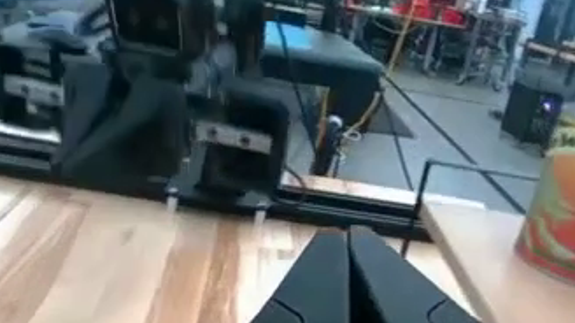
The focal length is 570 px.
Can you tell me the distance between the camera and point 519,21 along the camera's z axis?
5.062 meters

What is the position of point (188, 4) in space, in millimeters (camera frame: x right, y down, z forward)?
(-53, -84, 301)

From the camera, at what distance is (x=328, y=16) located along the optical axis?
1.667 meters

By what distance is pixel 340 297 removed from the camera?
75 mm

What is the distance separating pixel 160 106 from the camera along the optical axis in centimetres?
31.1

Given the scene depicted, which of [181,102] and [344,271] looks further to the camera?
[181,102]

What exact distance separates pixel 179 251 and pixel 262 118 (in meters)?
0.327

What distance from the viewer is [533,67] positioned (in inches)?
195.84

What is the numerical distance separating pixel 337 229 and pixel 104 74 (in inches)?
19.07

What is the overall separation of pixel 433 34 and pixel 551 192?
495.3 centimetres

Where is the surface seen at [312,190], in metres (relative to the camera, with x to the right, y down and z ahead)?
(0.036, 0.041, 0.813)

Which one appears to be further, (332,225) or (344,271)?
(332,225)

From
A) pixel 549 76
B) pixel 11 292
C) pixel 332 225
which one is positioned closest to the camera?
pixel 11 292

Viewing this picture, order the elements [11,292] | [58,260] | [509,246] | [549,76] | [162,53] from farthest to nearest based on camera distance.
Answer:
[549,76], [58,260], [11,292], [509,246], [162,53]

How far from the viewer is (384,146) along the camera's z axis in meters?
3.601

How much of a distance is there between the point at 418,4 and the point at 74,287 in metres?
4.960

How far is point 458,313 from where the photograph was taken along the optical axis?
0.072 metres

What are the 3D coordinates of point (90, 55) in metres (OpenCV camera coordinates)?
(-0.114, -0.061, 0.325)

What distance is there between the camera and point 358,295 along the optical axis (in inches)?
3.34

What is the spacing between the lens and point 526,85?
14.972ft

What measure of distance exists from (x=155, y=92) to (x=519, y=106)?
15.466 feet

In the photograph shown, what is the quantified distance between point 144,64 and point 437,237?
23.4 cm

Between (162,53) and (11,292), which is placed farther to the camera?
(11,292)
